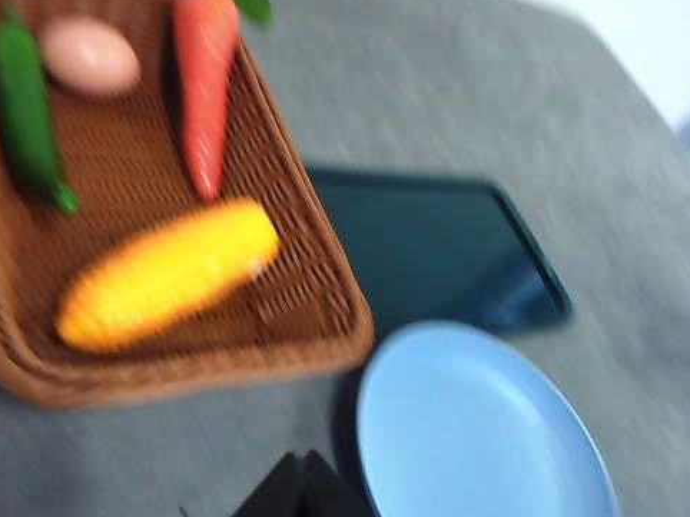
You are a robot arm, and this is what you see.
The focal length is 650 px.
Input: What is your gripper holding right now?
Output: My gripper does not appear to be holding anything.
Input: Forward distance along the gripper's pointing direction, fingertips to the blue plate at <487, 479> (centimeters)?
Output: 25.5 cm
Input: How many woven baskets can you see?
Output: I can see one woven basket.
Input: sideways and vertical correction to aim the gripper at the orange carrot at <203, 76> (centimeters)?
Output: Left by 6.3 cm, up by 6.7 cm
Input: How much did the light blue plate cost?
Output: I can't tell from the photo how much the light blue plate cost.
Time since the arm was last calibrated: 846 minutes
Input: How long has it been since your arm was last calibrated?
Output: It has been 846 minutes since my arm was last calibrated.
